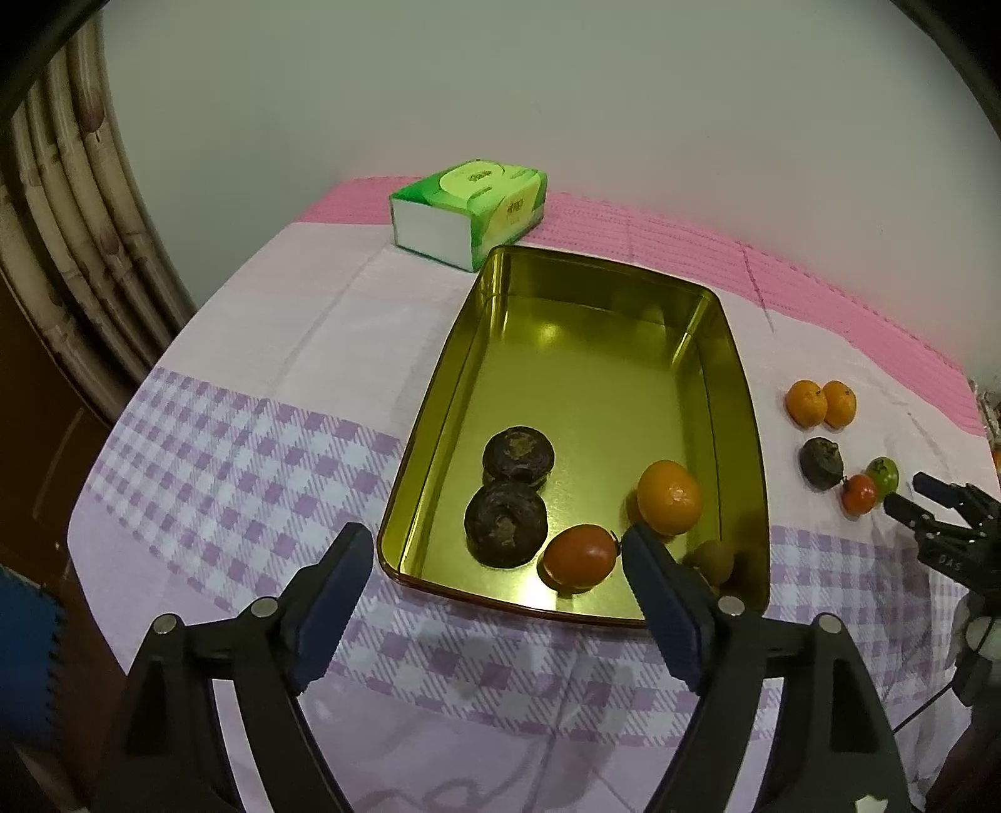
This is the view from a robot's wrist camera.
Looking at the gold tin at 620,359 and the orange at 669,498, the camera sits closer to the orange.
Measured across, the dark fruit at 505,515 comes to 0.039 m.
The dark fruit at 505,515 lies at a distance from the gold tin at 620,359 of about 0.154 m.
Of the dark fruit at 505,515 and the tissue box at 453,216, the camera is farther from the tissue box.
